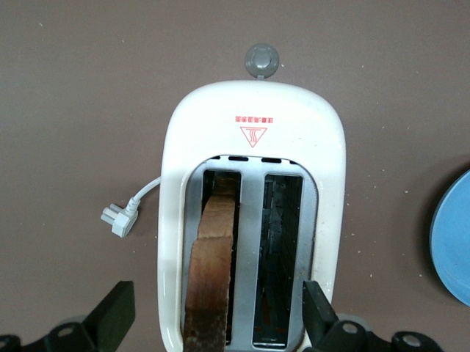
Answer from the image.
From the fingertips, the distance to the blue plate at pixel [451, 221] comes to 33 cm.
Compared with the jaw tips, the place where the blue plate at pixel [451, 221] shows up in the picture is higher.
